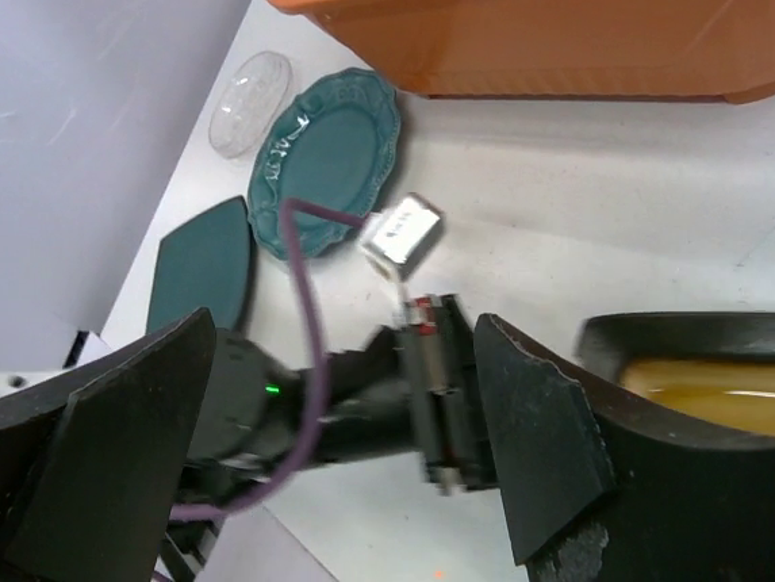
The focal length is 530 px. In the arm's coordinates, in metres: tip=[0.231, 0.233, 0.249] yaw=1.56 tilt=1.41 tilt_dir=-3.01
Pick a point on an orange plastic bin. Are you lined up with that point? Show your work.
Orange plastic bin: pixel (603, 14)
Going straight down, the gripper lands at: (611, 431)
Offset right in the image ≈ 0.070 m
Offset up in the image ≈ 0.184 m
Image right, in the arm's axes = (cos(yaw), sin(yaw)) = (cos(1.56), sin(1.56)) = (0.011, 1.000)
Image up, in the arm's axes = (-sin(yaw), cos(yaw)) = (-1.000, 0.011)
Move = offset right × image right + offset up × image up = 0.070 × (0.011, 1.000) + 0.184 × (-1.000, 0.011) = (-0.183, 0.072) m
New position = tip + move = (0.231, 0.233) + (-0.183, 0.072) = (0.048, 0.305) m
Distance to move = √((-0.183)² + 0.072²) = 0.197 m
Lined up (within 0.02 m)? 0.197 ≥ 0.02, so no
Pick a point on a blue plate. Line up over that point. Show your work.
Blue plate: pixel (327, 154)
Going straight down, the gripper lands at: (611, 431)
Offset right in the image ≈ -0.218 m
Offset up in the image ≈ 0.292 m
Image right, in the arm's axes = (cos(yaw), sin(yaw)) = (cos(1.56), sin(1.56)) = (0.011, 1.000)
Image up, in the arm's axes = (-sin(yaw), cos(yaw)) = (-1.000, 0.011)
Move = offset right × image right + offset up × image up = -0.218 × (0.011, 1.000) + 0.292 × (-1.000, 0.011) = (-0.294, -0.215) m
New position = tip + move = (0.231, 0.233) + (-0.294, -0.215) = (-0.063, 0.018) m
Distance to move = √((-0.294)² + (-0.215)²) = 0.364 m
Lined up to begin with (within 0.02 m)? 0.364 ≥ 0.02, so no
